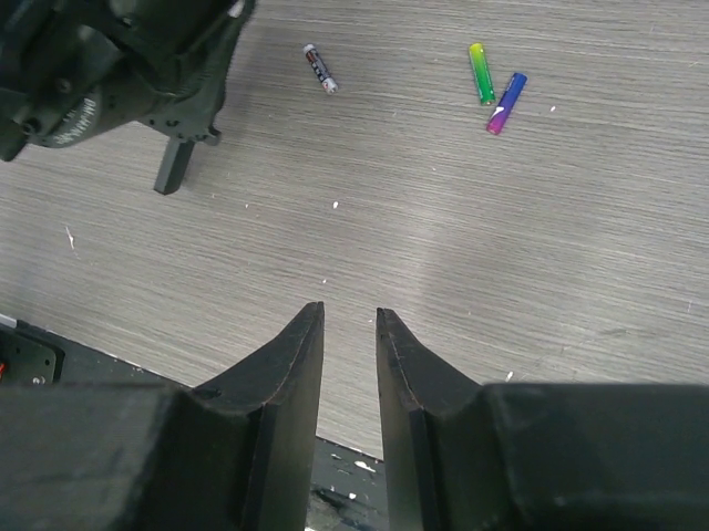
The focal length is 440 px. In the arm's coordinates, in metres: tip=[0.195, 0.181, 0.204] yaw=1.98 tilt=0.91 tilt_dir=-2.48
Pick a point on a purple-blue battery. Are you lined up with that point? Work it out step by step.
Purple-blue battery: at (503, 110)
Spot straight below the gripper: (429, 289)
Error right in the picture ≈ 0.053 m
Error up in the picture ≈ 0.129 m
Picture right, in the arm's axes = (cos(yaw), sin(yaw)) = (cos(1.98), sin(1.98)) = (-0.398, 0.917)
Picture up, in the arm's axes = (-sin(yaw), cos(yaw)) = (-0.917, -0.398)
Move = error right × picture right + error up × picture up = 0.053 × (-0.398, 0.917) + 0.129 × (-0.917, -0.398) = (-0.139, -0.003) m
New position = tip + move = (0.195, 0.181) + (-0.139, -0.003) = (0.056, 0.178) m
Length of the move = √((-0.139)² + (-0.003)²) = 0.139 m
Lined up (within 0.02 m)? 0.139 ≥ 0.02, so no
